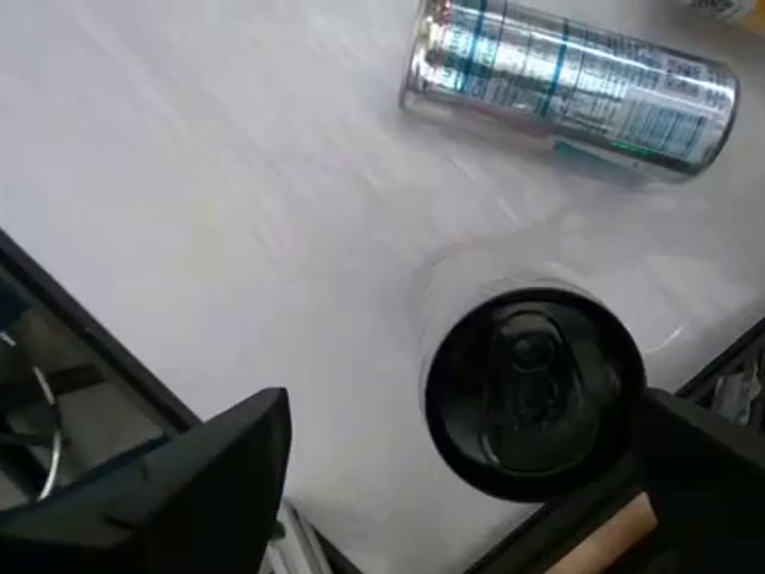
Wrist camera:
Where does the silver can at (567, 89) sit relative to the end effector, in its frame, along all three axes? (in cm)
5.0 centimetres to the right; 6.1 centimetres up; 14.9 centimetres forward

